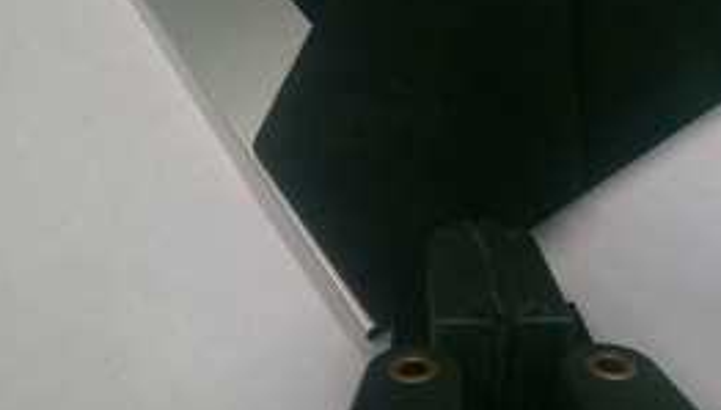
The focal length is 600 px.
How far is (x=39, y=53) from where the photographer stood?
6.01 inches

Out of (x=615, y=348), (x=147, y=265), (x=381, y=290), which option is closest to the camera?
(x=615, y=348)

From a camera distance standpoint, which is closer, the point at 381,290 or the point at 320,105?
the point at 381,290

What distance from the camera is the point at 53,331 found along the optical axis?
0.117 metres

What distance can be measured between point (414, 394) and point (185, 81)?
0.104 m

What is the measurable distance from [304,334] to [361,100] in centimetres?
4.7

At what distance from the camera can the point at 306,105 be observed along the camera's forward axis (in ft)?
0.447

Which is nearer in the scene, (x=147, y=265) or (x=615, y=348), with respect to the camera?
(x=615, y=348)

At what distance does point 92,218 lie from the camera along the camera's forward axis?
12.8 centimetres

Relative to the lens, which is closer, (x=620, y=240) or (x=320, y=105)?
(x=620, y=240)

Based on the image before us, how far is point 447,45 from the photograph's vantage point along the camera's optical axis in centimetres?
13.0

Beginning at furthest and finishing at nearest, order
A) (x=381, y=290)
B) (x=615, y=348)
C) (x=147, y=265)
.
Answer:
1. (x=147, y=265)
2. (x=381, y=290)
3. (x=615, y=348)

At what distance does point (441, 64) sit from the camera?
0.127m

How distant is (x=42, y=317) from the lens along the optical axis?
118 mm

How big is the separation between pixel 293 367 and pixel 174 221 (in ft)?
0.132

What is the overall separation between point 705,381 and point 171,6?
14.6 cm

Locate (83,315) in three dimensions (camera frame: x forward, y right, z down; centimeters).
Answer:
(11.8, -5.2, 2.1)

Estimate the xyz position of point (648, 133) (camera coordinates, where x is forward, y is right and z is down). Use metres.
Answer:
(0.123, 0.062, -0.015)

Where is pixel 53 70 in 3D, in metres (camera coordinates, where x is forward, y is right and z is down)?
(0.150, -0.072, -0.032)

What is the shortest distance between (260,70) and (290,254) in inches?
1.90

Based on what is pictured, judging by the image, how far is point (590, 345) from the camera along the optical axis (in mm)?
71

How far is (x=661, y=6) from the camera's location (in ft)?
0.456

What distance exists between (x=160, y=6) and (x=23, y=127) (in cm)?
4.4
